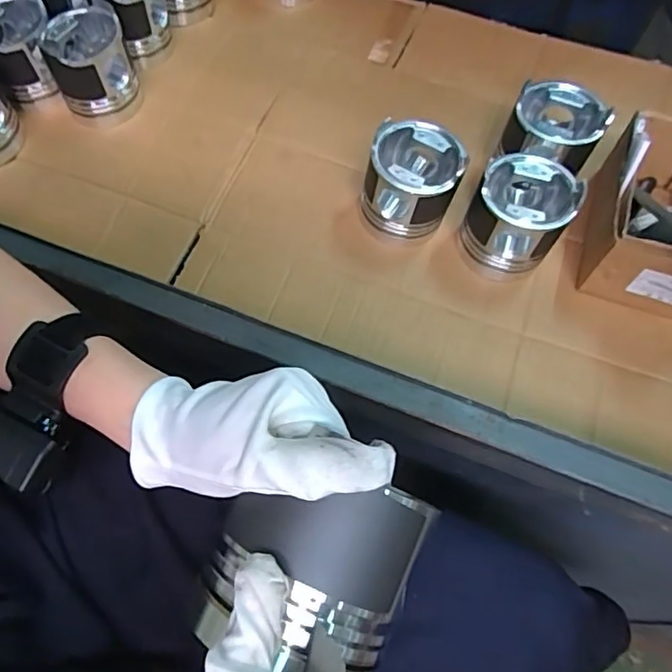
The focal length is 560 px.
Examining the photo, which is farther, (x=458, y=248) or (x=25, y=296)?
(x=458, y=248)

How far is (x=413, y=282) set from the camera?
2.121 ft

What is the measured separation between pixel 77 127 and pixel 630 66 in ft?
2.498

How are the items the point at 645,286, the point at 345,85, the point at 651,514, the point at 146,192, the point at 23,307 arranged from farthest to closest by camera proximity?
the point at 345,85
the point at 146,192
the point at 645,286
the point at 651,514
the point at 23,307

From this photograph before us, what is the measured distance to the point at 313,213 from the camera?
0.650m

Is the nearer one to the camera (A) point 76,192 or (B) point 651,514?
(B) point 651,514

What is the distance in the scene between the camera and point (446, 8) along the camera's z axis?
878mm

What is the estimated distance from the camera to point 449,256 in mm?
669

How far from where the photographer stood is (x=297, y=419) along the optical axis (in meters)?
0.258

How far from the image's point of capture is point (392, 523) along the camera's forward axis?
0.250m

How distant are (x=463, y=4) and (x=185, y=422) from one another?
868mm

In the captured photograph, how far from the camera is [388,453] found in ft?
0.767

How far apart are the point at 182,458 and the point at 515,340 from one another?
17.93 inches

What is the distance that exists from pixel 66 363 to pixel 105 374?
0.021m

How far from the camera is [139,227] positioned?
677 millimetres

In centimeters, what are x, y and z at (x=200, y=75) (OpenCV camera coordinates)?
(-18.6, -35.1, 75.1)

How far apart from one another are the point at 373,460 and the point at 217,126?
604 millimetres

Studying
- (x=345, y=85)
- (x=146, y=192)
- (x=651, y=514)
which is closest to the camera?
(x=651, y=514)

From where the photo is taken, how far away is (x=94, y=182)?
682 mm

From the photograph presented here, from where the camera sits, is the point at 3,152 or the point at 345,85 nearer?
the point at 3,152

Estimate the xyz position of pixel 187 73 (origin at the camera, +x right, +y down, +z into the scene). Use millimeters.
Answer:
(-204, -355, 753)

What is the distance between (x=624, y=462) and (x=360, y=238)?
39.5 cm

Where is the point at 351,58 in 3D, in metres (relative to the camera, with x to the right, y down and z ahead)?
(0.018, -0.393, 0.812)
